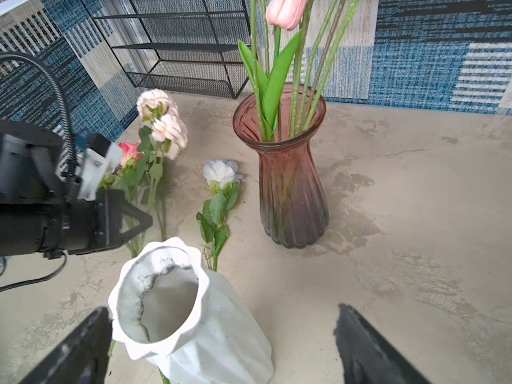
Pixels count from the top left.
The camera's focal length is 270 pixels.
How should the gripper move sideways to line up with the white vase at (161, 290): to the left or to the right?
left
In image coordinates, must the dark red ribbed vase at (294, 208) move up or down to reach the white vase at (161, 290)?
down
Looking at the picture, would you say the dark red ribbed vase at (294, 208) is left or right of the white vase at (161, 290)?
right
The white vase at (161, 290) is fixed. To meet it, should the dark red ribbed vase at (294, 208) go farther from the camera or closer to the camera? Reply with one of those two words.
closer
